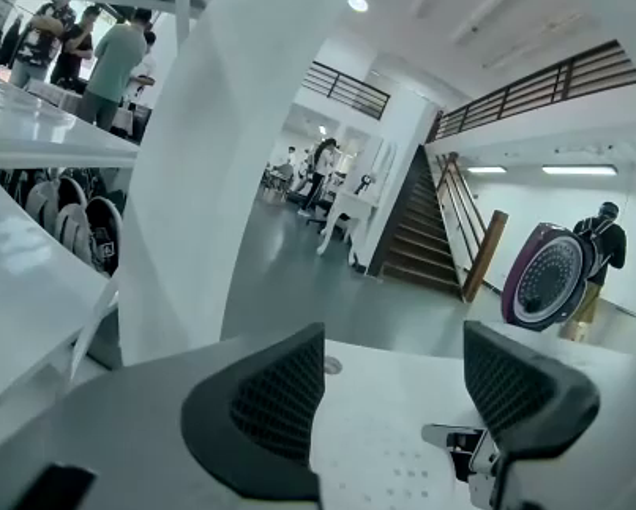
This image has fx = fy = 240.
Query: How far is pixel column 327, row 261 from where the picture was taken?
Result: It's roughly 2773 mm from the lens.
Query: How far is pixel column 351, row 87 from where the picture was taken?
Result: It's roughly 5011 mm from the lens.
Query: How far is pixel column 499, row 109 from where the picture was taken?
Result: It's roughly 2715 mm from the lens.
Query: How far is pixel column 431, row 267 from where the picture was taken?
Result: It's roughly 2955 mm from the lens.
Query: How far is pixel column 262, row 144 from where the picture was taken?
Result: It's roughly 577 mm from the lens.
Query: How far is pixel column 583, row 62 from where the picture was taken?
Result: It's roughly 1082 mm from the lens.
